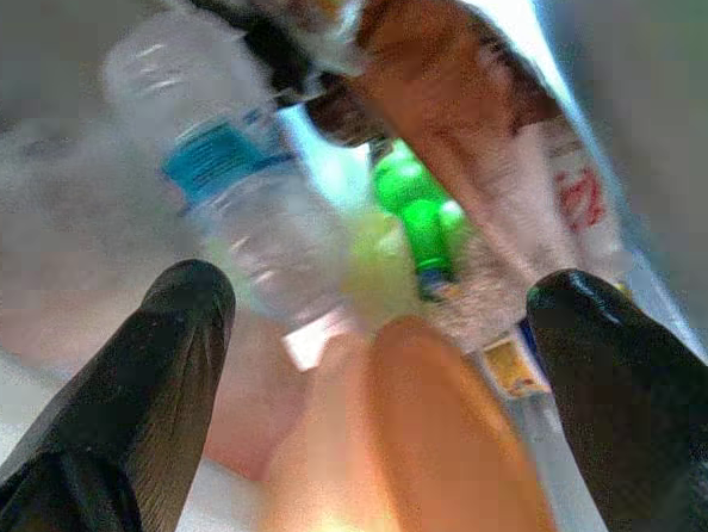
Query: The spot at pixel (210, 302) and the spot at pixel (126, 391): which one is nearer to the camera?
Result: the spot at pixel (126, 391)
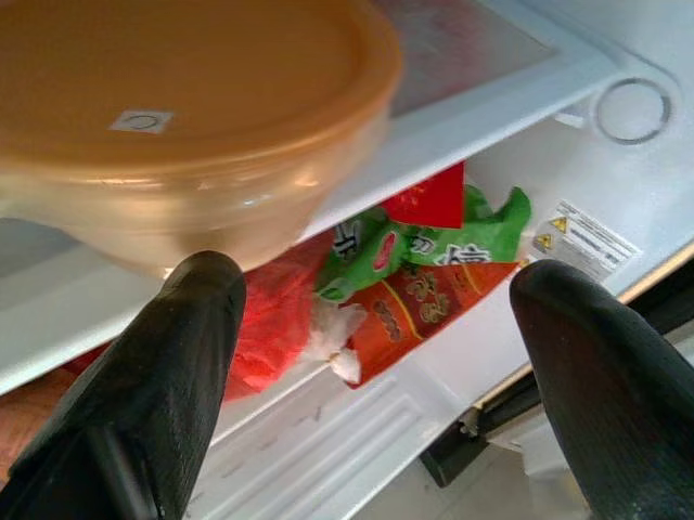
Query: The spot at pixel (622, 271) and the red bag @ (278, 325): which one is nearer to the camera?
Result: the red bag @ (278, 325)
